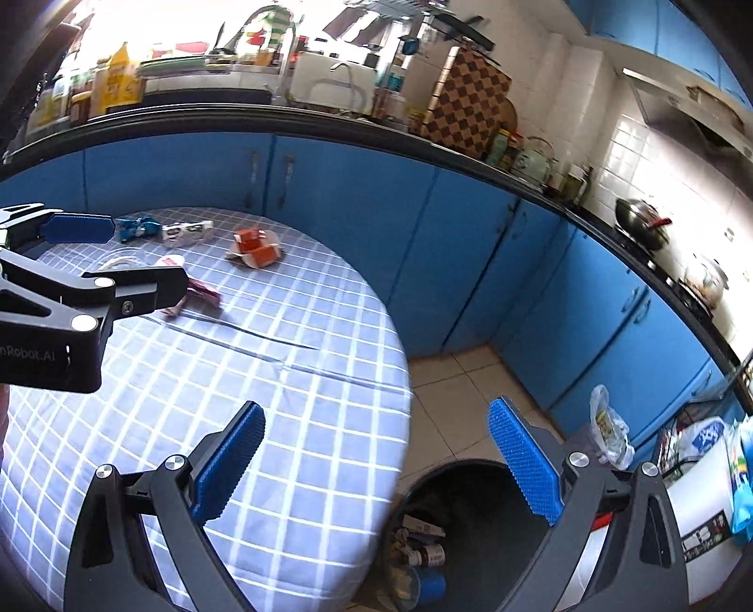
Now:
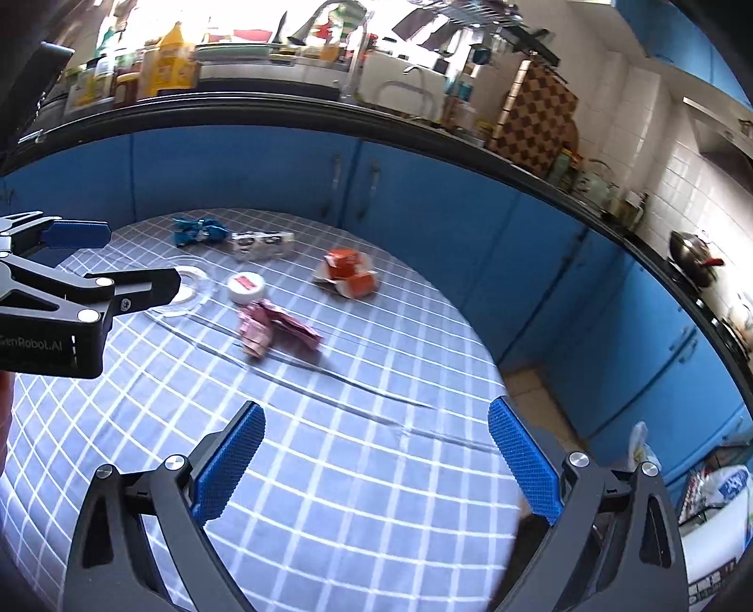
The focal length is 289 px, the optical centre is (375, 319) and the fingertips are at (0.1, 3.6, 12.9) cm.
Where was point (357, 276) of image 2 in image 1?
[261, 248]
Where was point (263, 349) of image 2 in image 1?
[177, 309]
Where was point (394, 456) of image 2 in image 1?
[272, 386]
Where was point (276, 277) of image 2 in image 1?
[197, 258]
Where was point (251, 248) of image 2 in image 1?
[178, 236]
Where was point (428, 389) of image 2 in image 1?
[314, 334]
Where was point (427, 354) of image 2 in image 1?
[318, 307]
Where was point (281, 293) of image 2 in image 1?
[198, 268]
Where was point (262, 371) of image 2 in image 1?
[174, 325]
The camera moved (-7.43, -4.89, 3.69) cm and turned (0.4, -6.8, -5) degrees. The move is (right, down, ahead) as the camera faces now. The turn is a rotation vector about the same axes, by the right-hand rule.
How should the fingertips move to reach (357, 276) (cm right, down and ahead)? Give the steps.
Same point in image 1: (261, 248)
Lens distortion: too large to triangulate
Depth by eye ≈ 30.8 cm
Right of the camera = (x − centre x) × depth ÷ focal length = (357 − 375) × 30.8 ÷ 289 = -1.9 cm
Down from the camera = (y − centre y) × depth ÷ focal length = (276 − 319) × 30.8 ÷ 289 = -4.6 cm
From the fingertips = (right, down, depth) − fingertips = (-1.9, -4.6, 30.8) − (0.1, 3.6, 12.9) = (-2.0, -8.2, 17.9) cm
Would the fingertips close on that exact spot? no
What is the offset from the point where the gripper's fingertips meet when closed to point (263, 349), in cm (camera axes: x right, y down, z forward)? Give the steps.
Same point in image 1: (177, 309)
Lens distortion: too large to triangulate
Depth by eye ≈ 22.2 cm
Right of the camera ≈ -9.1 cm
Down from the camera ≈ 2.4 cm
From the fingertips = (right, down, depth) − fingertips = (-9.1, 2.4, 22.2) − (0.1, 3.6, 12.9) = (-9.2, -1.2, 9.3) cm
Would the fingertips close on that exact spot? no
